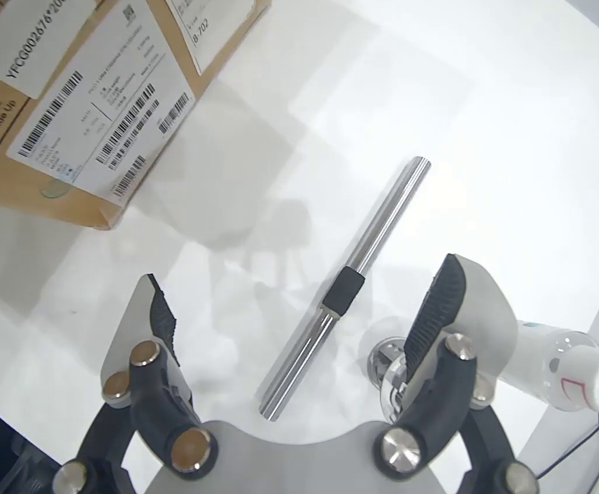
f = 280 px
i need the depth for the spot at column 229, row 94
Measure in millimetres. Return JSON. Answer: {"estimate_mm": 230}
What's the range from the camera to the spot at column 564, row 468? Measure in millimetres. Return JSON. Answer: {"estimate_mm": 735}
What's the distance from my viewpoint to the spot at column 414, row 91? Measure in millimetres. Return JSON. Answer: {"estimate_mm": 231}
